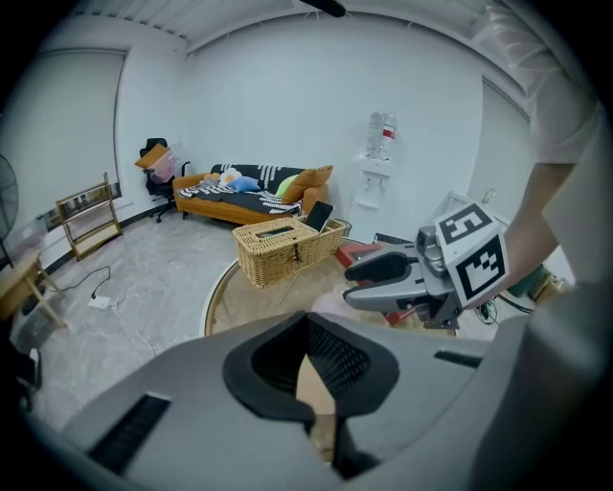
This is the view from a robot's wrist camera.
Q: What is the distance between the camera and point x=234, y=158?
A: 1.70 m
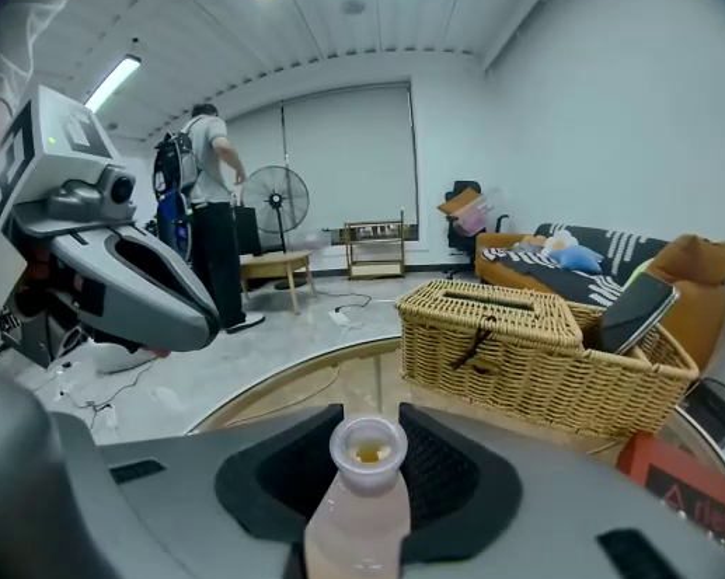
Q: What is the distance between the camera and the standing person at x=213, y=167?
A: 1.12 m
